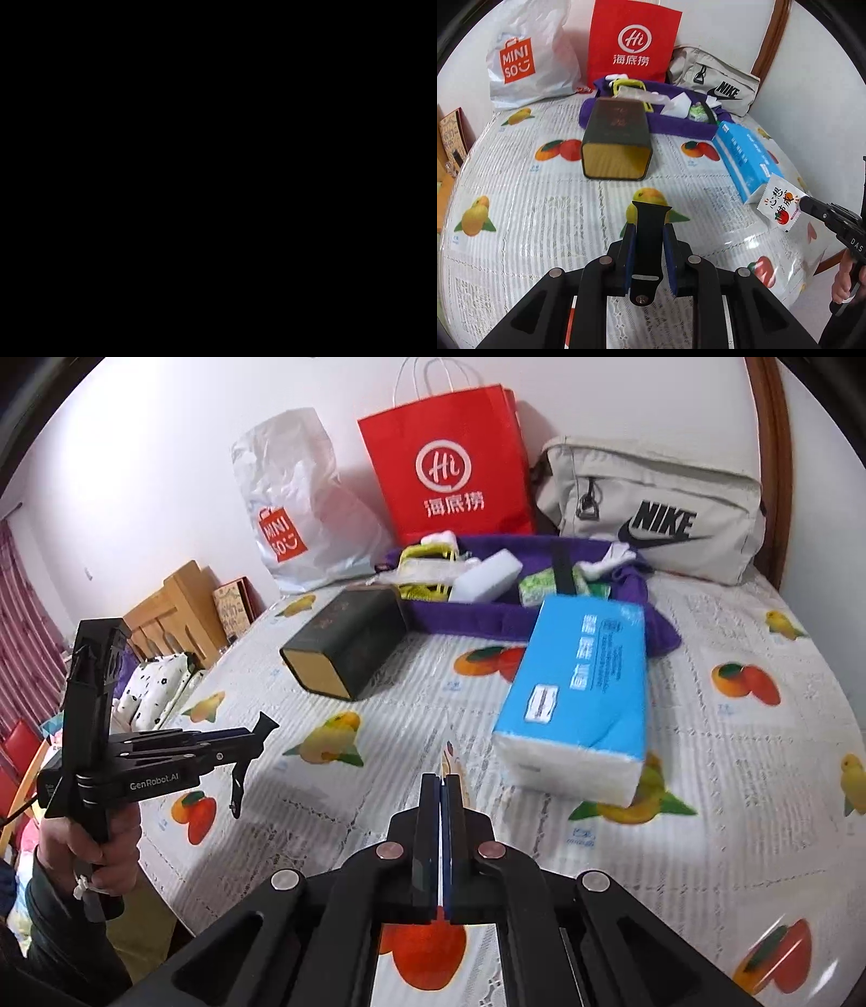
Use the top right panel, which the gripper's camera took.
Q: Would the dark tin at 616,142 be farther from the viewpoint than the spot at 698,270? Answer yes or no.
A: Yes.
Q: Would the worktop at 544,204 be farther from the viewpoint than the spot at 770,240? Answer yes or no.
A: No.
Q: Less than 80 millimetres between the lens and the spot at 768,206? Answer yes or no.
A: No.
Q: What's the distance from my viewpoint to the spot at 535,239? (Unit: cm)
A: The spot at 535,239 sits about 14.2 centimetres away.
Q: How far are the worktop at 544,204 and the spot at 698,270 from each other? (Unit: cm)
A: I get 18.1 centimetres.
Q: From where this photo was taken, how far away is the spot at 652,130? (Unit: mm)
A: Roughly 290 millimetres from the viewpoint.
